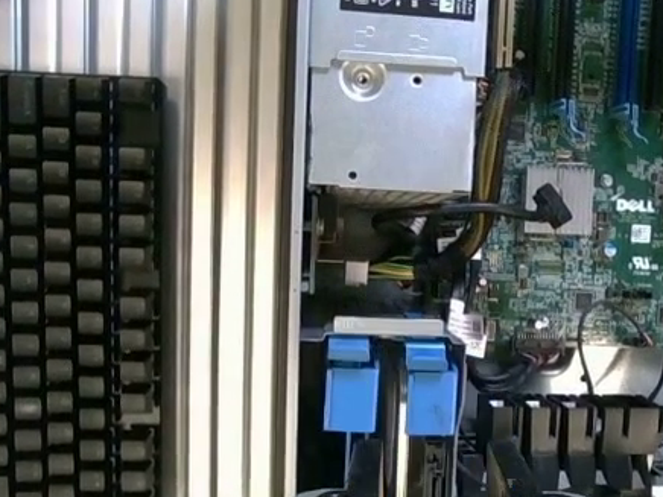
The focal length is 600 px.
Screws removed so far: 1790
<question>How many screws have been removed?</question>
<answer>1790 screws</answer>
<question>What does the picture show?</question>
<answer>It shows an open Dell computer with a green circuit board, cables and blue clips, next to a ridged metal surface with a dark keyboard on it.</answer>
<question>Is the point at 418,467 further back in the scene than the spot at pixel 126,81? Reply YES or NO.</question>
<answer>NO.</answer>
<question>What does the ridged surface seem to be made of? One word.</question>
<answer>Metal</answer>
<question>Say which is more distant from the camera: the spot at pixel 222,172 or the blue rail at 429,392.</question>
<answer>The spot at pixel 222,172.</answer>
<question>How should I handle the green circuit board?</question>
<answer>By its edges, with power off.</answer>
